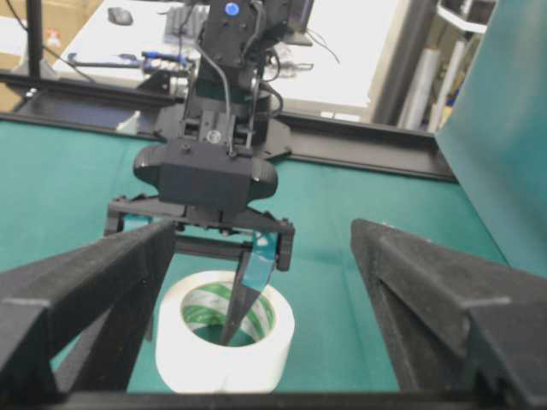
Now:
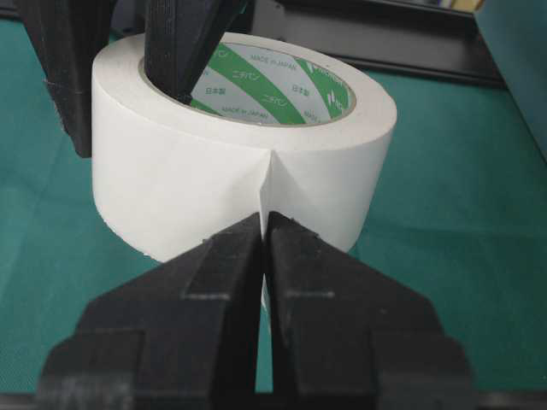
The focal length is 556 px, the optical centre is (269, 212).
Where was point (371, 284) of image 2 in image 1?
on the gripper
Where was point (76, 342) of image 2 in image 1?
on the gripper
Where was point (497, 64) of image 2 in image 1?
[452, 167]
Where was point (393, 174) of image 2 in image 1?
hidden
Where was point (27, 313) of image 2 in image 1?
hidden
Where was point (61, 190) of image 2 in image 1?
hidden
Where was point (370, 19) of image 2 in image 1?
[356, 136]
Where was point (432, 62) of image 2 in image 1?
[403, 166]
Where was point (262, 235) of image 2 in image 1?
moved
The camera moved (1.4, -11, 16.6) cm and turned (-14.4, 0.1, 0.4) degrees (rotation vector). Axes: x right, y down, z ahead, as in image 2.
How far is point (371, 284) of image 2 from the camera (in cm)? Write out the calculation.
Match in image 1: it moves with the camera, so can't triangulate
Depth by eye ~ 9.6 cm
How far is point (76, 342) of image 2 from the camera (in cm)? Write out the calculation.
Match in image 1: it moves with the camera, so can't triangulate
Depth by eye ~ 7.8 cm
